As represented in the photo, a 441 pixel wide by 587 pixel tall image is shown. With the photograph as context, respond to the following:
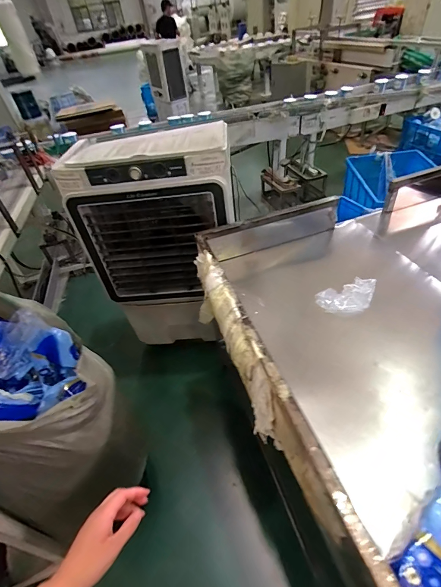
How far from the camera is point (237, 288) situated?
140.1 cm

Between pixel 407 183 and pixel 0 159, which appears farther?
pixel 0 159

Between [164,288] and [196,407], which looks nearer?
[164,288]

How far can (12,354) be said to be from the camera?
34.94 inches

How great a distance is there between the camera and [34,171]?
2.142 m

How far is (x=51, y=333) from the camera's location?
0.884m

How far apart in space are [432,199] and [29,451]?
1869 millimetres

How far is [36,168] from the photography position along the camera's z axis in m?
2.175

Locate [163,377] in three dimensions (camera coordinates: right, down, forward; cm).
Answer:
(-32.9, 48.7, 183.8)

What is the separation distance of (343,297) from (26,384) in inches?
40.53

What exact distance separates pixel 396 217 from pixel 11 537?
1889 millimetres

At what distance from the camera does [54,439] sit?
0.783 m

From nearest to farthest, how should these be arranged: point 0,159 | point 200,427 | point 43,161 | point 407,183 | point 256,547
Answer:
point 256,547, point 407,183, point 200,427, point 0,159, point 43,161

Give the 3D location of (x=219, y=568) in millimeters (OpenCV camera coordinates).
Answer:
(-2, 1044, 1201)

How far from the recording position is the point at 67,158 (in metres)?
1.308

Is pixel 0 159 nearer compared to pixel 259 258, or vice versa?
pixel 259 258

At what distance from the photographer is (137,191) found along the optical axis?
1.240 m

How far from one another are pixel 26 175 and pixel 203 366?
174.7cm

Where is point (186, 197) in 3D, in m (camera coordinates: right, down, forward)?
(-0.141, -0.397, 1.304)

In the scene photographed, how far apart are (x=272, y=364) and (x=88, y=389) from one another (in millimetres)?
474

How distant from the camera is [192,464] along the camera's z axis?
5.061 feet

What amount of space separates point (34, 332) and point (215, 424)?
1070 millimetres

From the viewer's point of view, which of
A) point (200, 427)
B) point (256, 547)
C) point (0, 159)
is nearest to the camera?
point (256, 547)
